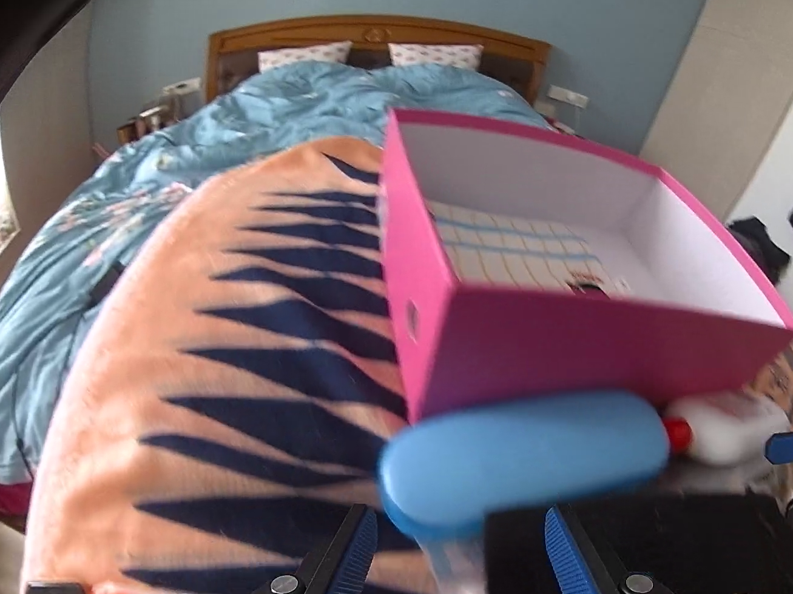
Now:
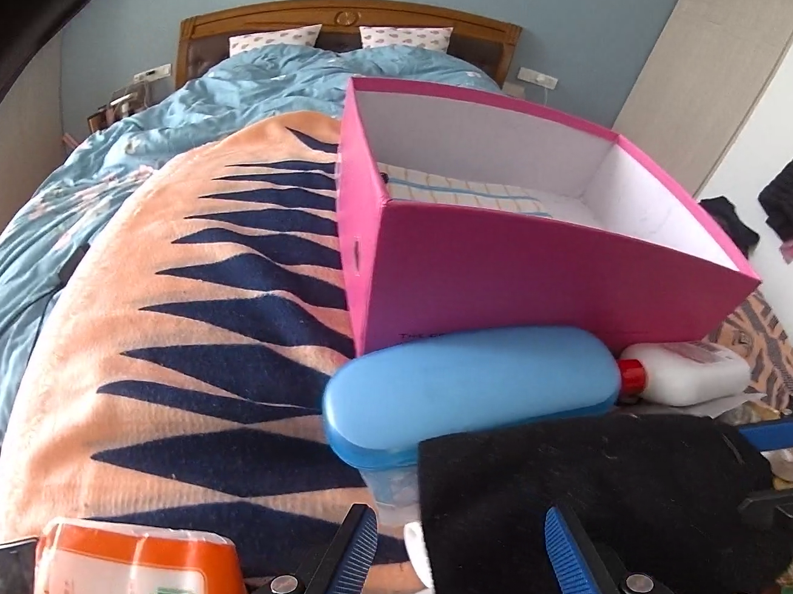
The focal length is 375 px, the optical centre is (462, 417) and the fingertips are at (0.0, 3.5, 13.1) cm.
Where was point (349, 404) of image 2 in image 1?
[408, 478]
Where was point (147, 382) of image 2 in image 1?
[191, 438]
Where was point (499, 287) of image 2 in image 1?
[556, 360]
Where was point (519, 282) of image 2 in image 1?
[576, 355]
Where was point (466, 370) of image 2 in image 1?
[522, 442]
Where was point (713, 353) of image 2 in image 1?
[753, 405]
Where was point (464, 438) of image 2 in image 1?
[523, 511]
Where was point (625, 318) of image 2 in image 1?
[671, 377]
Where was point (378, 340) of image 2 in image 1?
[435, 407]
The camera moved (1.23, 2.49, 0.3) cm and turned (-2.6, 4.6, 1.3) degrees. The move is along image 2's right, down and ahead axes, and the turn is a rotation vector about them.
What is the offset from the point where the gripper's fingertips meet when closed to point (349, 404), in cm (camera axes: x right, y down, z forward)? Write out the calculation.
In image 1: (408, 478)
Lens distortion: small
With the camera's turn undone = (408, 478) rotated by (2.6, -4.6, -1.3) degrees = (379, 463)
Disparity in y = 463 - 404 = 59 px
Pixels from centre = 463 - 417 = 46 px
Depth = (focal length × move down - pixels from centre × move ahead) / disparity = (375 × 2.49 - 46 × 0.3) / 59 = (933.75 - 13.8) / 59 = 919.95 / 59 = 15.6 cm
Right of the camera ≈ -4.9 cm
Down from the camera ≈ -0.6 cm
From the fingertips = (right, down, depth) - fingertips = (-4.9, -0.6, 15.6) - (0.0, 3.5, 13.1) = (-4.9, -4.1, 2.5) cm
Would the fingertips close on that exact spot? no
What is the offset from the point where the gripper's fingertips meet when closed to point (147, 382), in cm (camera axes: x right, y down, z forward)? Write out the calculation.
In image 1: (191, 438)
Lens distortion: too large to triangulate
Depth ≈ 14.5 cm
Right of the camera ≈ -16.6 cm
Down from the camera ≈ -1.9 cm
From the fingertips = (right, down, depth) - fingertips = (-16.6, -1.9, 14.5) - (0.0, 3.5, 13.1) = (-16.6, -5.4, 1.4) cm
Would the fingertips close on that exact spot? no
